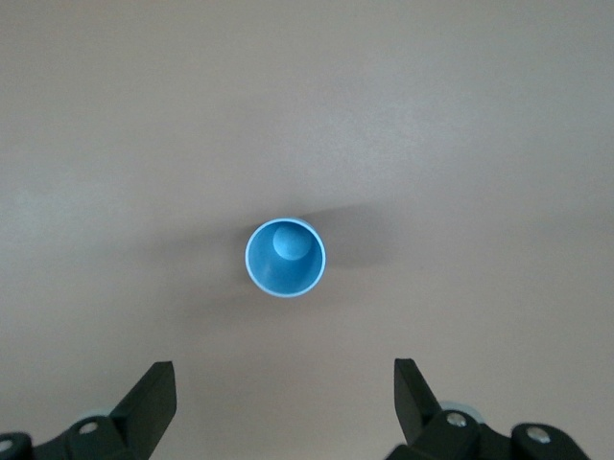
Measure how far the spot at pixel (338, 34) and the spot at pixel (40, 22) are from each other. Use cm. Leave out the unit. 35.3
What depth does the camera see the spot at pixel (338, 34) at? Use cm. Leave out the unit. 42.9
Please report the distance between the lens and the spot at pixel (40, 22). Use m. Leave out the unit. 0.437
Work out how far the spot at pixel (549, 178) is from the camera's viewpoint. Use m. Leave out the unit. 0.443
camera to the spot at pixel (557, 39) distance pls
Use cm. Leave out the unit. 42.1
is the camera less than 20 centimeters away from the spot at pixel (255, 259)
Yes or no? No
